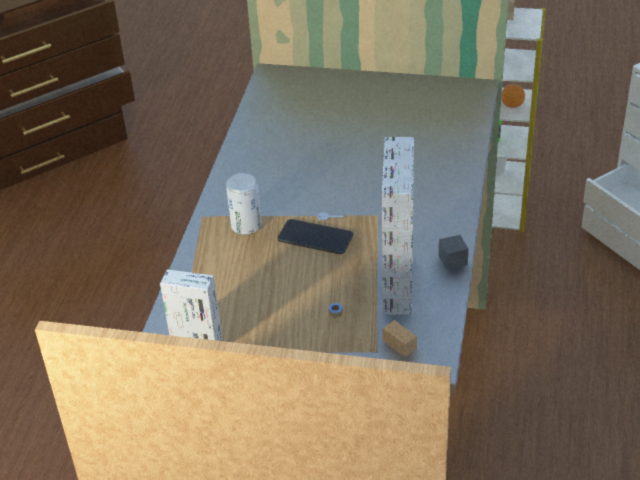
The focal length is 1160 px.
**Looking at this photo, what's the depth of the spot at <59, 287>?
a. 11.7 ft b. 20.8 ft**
a. 11.7 ft

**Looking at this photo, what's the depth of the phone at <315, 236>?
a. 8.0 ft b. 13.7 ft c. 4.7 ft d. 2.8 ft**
a. 8.0 ft

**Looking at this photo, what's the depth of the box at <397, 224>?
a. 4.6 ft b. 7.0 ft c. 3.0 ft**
b. 7.0 ft

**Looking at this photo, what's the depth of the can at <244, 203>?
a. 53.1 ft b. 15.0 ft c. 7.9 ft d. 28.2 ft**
c. 7.9 ft

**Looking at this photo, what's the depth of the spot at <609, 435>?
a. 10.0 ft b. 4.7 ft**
a. 10.0 ft

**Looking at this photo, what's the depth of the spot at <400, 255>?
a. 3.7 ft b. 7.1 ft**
b. 7.1 ft

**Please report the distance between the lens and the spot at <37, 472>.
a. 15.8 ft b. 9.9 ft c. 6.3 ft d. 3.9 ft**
b. 9.9 ft

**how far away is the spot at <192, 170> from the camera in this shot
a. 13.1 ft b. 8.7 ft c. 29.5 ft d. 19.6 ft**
a. 13.1 ft

